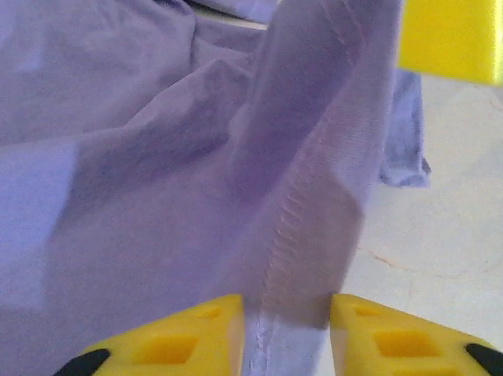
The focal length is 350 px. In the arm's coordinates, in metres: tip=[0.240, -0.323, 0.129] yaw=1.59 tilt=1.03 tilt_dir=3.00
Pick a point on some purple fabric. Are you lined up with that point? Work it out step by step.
Purple fabric: at (191, 159)
Spot straight below the gripper: (287, 311)
Error right in the picture ≈ -0.038 m
Error up in the picture ≈ 0.116 m
Picture right, in the arm's axes = (cos(yaw), sin(yaw)) = (cos(1.59), sin(1.59)) = (-0.019, 1.000)
Picture up, in the arm's axes = (-sin(yaw), cos(yaw)) = (-1.000, -0.019)
Move = error right × picture right + error up × picture up = -0.038 × (-0.019, 1.000) + 0.116 × (-1.000, -0.019) = (-0.115, -0.040) m
Target = tip + move = (0.240, -0.323) + (-0.115, -0.040) = (0.125, -0.363) m
Length of the move = √((-0.115)² + (-0.040)²) = 0.122 m
Lined up (within 0.02 m)? 0.122 ≥ 0.02, so no
